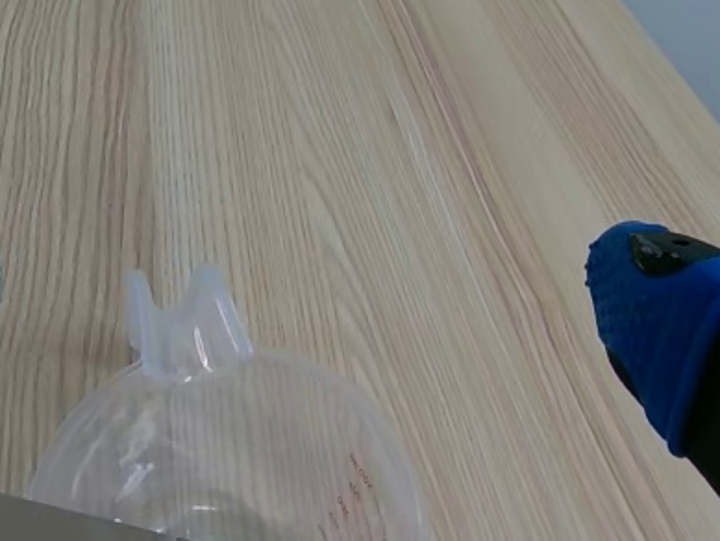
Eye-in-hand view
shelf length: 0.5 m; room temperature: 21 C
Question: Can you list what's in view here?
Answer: There is a clear plastic container with red markings, a blue and black object at the right, a pale wood-grain surface, and a grey edge at the bottom left.

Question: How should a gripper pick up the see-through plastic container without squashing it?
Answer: Grip it gently by its rim or side, since thin plastic can flex if squeezed hard.

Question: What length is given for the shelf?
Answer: The shelf's length is given as 0.5 m.

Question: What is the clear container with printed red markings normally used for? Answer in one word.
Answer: Measuring

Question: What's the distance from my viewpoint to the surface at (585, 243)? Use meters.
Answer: 0.391 m

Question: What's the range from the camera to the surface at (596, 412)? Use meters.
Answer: 0.324 m

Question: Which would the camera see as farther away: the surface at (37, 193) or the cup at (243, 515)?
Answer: The surface at (37, 193)

